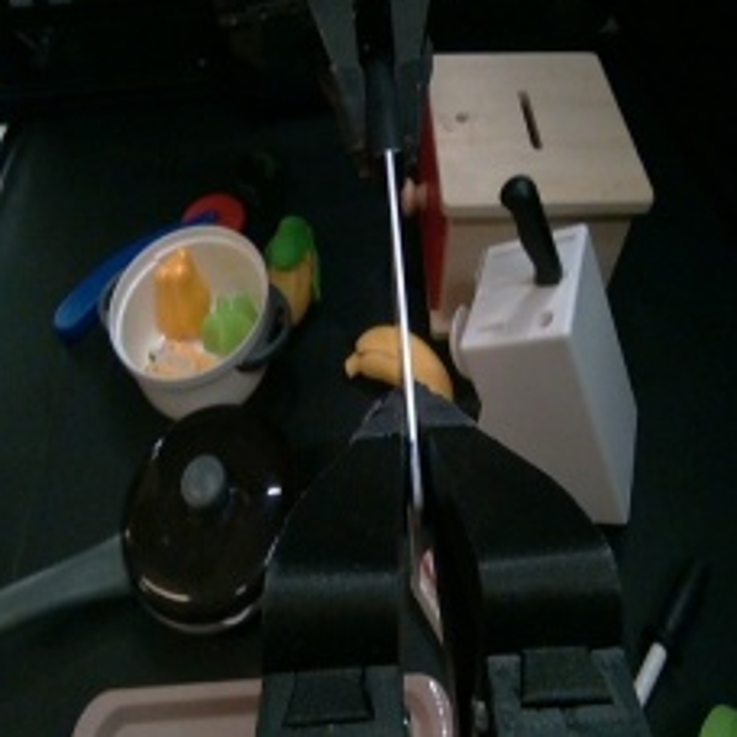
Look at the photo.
What's the distance to the spot at <677, 308> from the camera position, in m? Tell me briefly.
Answer: About 0.482 metres from the camera.
Please tell me the depth of the spot at <651, 221> as seen from the camera. (in m) Tell me briefly.
Answer: Looks like 0.548 metres.
From where this photo was taken, how far away is the spot at <509, 557>, in m? Tell me briefly.
Answer: 0.075 metres from the camera.
what's the real distance the spot at <509, 557> to the spot at <518, 379>
(in m) Tell me briefly.
Answer: About 0.248 metres apart.
